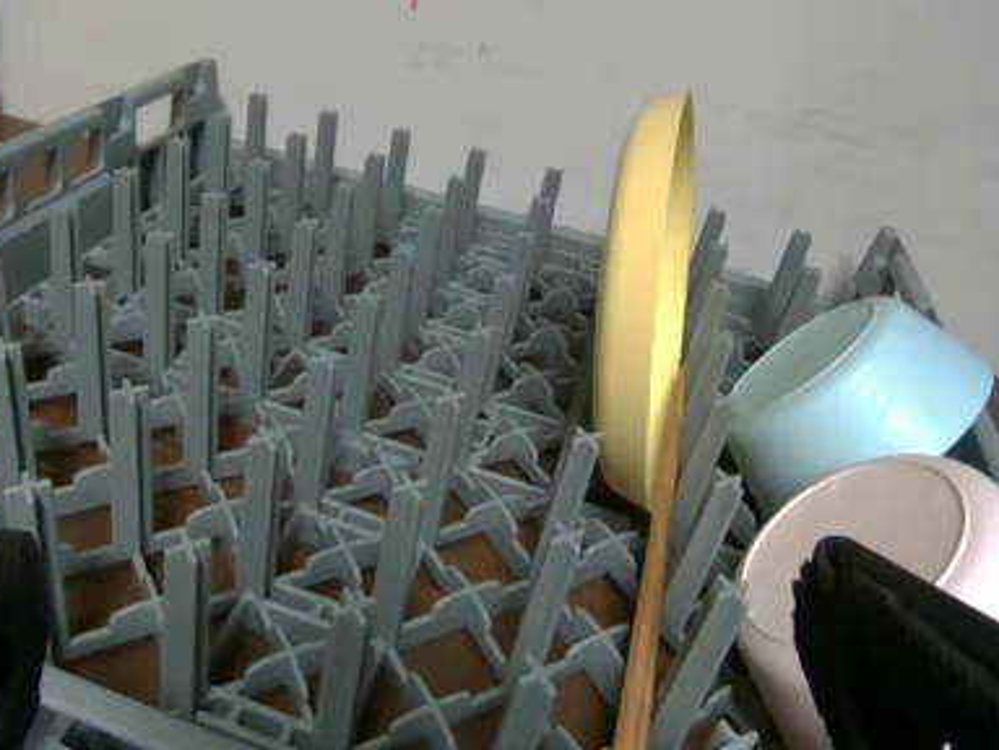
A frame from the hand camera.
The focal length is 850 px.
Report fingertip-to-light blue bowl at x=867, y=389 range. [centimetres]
30.2 centimeters
